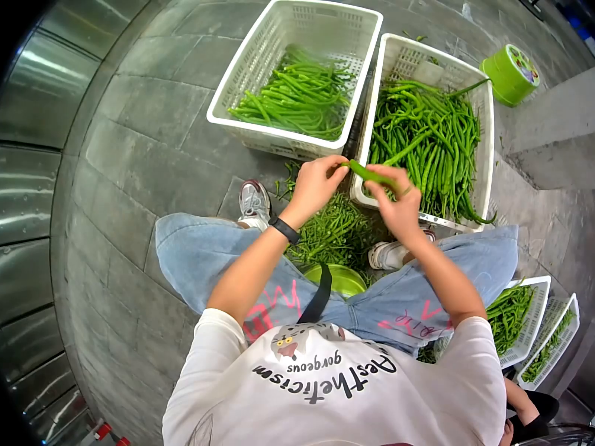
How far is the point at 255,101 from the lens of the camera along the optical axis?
54.8 centimetres

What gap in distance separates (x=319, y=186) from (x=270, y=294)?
0.220 meters

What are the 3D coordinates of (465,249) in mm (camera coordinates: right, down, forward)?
(335, 51, 364)

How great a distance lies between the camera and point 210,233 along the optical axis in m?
0.380

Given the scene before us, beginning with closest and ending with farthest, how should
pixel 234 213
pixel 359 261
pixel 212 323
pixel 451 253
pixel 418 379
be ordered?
pixel 418 379, pixel 212 323, pixel 451 253, pixel 359 261, pixel 234 213

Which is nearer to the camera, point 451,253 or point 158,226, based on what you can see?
point 158,226

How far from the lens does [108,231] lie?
968 mm

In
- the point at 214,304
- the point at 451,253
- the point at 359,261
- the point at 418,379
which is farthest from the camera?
the point at 359,261

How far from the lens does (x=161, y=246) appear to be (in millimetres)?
339

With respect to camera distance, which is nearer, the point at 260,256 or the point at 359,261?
the point at 260,256

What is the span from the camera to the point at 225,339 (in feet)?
0.924

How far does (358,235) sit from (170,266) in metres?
0.590

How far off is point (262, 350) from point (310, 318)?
13.7cm

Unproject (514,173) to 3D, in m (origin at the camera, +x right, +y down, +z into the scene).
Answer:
(0.977, -0.242, 0.665)

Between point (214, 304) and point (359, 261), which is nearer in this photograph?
point (214, 304)

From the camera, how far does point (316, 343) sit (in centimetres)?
28.2

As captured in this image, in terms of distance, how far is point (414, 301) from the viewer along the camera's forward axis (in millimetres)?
400

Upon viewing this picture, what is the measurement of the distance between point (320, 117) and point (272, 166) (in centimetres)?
26.9

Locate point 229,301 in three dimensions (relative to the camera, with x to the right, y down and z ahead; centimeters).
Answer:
(-10.6, 11.9, 32.7)

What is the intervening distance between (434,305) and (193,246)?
0.470 metres

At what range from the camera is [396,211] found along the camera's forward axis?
0.322m

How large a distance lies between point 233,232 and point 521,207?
3.858 ft

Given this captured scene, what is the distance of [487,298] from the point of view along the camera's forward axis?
33.0 centimetres
